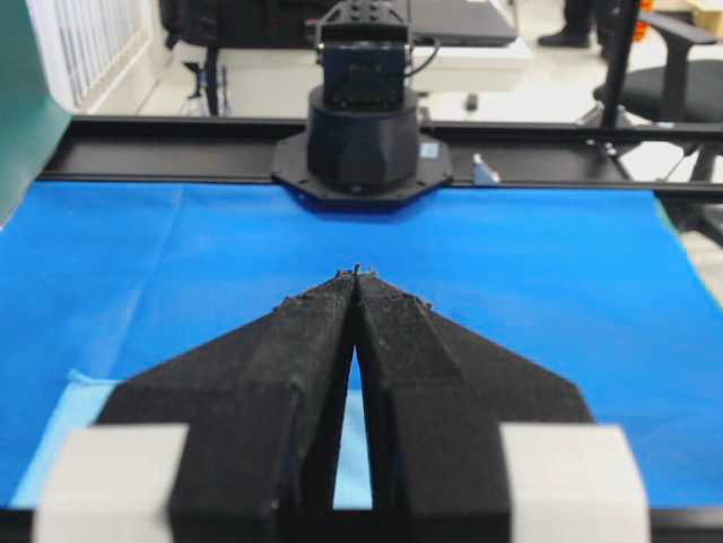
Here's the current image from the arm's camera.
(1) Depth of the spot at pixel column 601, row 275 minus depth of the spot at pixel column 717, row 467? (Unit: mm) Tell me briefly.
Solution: 207 mm.
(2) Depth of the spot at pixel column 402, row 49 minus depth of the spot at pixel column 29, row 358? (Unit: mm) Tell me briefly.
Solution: 94 mm.
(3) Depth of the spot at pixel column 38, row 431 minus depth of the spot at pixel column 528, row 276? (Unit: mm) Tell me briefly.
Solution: -175 mm.
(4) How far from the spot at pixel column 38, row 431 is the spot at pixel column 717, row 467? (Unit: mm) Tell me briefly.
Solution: Approximately 467 mm.
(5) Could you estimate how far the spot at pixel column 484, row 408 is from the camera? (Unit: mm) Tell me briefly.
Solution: That's 78 mm.
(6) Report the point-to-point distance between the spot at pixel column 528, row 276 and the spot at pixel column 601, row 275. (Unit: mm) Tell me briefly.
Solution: Somewhere around 71 mm.
